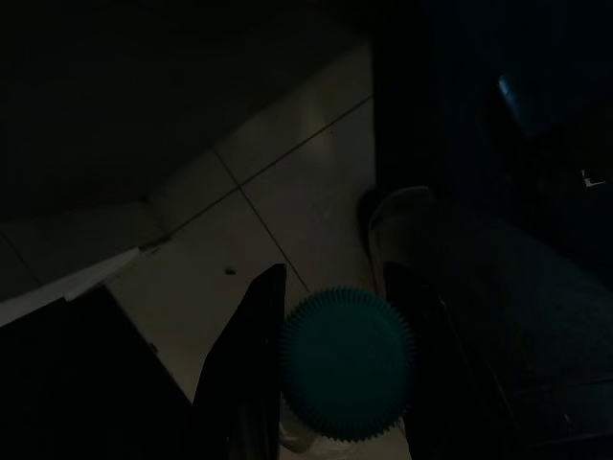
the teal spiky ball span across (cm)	2.4
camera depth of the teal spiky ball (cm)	7.2
